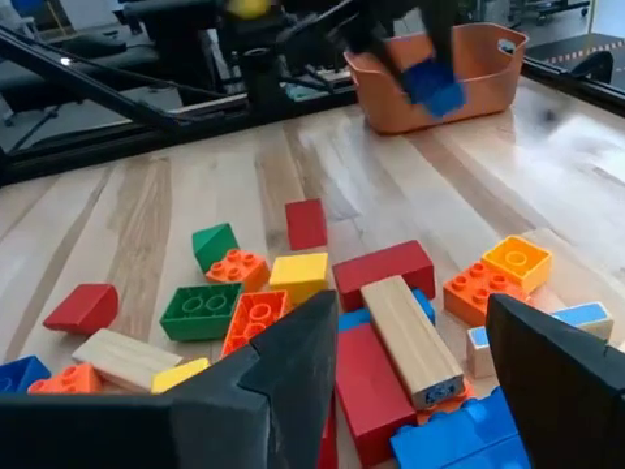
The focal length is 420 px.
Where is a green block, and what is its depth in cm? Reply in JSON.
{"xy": [197, 314], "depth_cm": 27.0}
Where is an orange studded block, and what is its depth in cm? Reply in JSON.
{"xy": [481, 280], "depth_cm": 26.1}
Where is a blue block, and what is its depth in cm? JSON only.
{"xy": [9, 378], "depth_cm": 24.4}
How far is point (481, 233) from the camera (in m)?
0.33
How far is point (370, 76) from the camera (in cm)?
46.4
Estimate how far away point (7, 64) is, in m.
0.83
